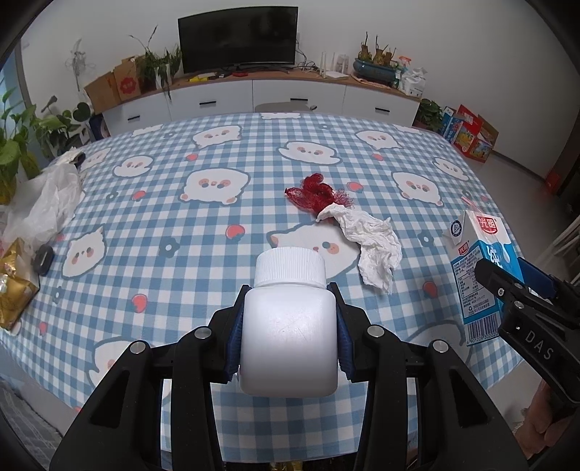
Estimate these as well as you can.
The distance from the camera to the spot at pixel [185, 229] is 26 centimeters.
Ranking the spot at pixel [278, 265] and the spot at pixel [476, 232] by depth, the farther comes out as the spot at pixel [476, 232].
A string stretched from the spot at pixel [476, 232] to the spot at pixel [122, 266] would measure 38 centimeters.
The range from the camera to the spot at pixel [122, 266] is 23 centimeters.
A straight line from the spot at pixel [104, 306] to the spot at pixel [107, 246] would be 9 centimeters long.
